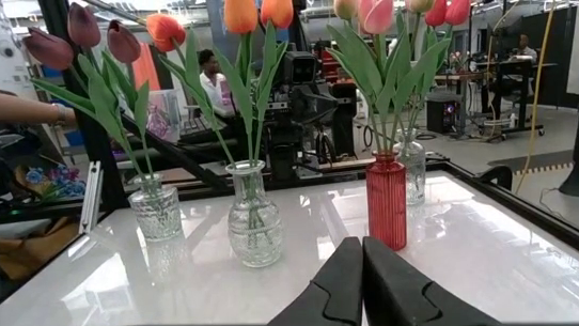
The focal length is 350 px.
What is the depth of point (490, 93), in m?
4.710
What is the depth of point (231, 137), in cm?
102.2
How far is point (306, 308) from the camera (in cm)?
6.2
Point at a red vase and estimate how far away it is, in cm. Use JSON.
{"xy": [386, 201], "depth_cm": 44.7}
